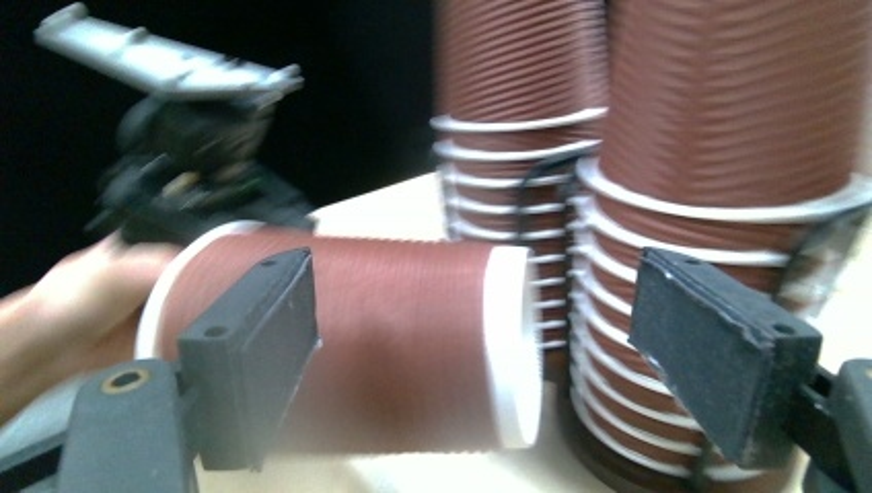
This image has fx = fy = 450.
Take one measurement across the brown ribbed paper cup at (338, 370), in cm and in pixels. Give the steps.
Physical size ≈ 6.9 cm
Edges: (332, 452), (350, 239)
Size in pixels = √((350 − 332)² + (452 − 239)²) = 214 px
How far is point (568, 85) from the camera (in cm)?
20.6
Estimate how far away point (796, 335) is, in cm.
6.4
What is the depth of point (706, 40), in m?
0.122
